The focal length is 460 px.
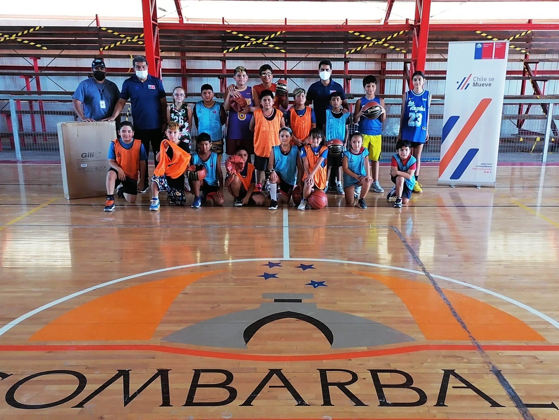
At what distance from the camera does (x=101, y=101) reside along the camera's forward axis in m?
6.25

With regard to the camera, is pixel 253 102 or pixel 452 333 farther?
pixel 253 102

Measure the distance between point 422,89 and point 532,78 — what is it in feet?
26.9

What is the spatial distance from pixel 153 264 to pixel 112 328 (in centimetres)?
110

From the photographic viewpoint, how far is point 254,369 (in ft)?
7.93

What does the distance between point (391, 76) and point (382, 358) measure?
39.6 ft

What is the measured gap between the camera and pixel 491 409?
7.06 ft

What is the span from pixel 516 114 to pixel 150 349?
1315 centimetres

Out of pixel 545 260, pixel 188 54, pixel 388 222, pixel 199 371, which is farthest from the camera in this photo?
pixel 188 54

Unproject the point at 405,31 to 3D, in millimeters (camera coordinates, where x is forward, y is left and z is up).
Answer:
(12210, -3338, 4712)

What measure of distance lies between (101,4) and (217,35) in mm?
3617

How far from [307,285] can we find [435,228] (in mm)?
2109

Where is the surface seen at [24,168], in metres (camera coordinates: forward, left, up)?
(8.27, 4.62, 0.74)

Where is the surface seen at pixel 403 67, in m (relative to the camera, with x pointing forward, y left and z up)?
(12.77, -3.44, 3.95)

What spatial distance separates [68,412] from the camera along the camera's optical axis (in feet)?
6.88

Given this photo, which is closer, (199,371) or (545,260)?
(199,371)

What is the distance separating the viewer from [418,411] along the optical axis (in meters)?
2.14

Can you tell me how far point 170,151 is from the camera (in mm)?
5654

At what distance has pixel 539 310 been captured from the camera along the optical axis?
3.10 metres

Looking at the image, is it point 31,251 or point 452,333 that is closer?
point 452,333

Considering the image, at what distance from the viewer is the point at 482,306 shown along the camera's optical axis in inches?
123

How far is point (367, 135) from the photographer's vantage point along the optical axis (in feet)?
20.6

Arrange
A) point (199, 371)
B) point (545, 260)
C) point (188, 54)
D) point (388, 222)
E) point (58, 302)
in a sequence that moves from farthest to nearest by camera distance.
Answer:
point (188, 54)
point (388, 222)
point (545, 260)
point (58, 302)
point (199, 371)
